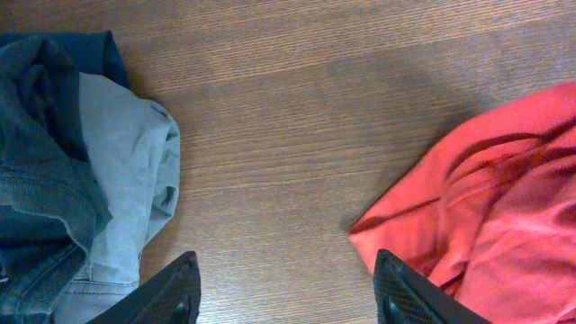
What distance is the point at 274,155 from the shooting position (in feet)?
0.897

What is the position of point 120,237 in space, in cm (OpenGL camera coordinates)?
(-13.0, -5.8, -22.4)

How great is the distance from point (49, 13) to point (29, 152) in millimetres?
196

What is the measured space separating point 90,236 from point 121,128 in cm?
8.0

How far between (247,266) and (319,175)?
113mm

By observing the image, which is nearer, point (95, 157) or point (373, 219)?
point (95, 157)

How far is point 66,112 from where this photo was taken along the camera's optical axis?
8.26 inches

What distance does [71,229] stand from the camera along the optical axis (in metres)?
0.178

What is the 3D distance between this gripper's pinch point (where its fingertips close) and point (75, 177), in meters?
0.168

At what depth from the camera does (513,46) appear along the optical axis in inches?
9.91

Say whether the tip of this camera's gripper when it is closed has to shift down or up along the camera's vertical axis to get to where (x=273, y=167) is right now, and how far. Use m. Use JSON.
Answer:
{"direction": "up", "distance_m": 0.029}

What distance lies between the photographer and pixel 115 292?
239 millimetres

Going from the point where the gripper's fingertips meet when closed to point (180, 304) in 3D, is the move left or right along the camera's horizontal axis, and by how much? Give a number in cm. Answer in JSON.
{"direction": "left", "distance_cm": 2.9}

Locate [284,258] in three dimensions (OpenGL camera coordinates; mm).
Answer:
(-4, -91, -277)

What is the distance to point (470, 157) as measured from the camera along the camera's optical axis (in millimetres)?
234

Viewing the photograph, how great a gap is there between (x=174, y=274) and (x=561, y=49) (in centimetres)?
34.0

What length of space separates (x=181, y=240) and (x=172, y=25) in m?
0.207

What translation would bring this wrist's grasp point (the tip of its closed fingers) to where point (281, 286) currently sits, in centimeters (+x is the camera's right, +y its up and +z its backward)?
(-0.6, -8.5, -18.3)

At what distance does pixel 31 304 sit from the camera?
16.8 centimetres

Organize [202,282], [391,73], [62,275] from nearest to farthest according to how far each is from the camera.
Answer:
[62,275]
[391,73]
[202,282]

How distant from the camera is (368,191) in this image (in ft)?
0.878

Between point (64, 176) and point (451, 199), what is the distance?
0.278m

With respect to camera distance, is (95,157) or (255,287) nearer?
(95,157)

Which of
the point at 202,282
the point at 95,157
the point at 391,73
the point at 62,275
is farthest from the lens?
the point at 202,282

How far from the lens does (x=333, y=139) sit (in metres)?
0.268

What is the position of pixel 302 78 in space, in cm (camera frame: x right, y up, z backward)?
(1.3, 7.7, -26.8)

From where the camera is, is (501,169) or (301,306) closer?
(501,169)
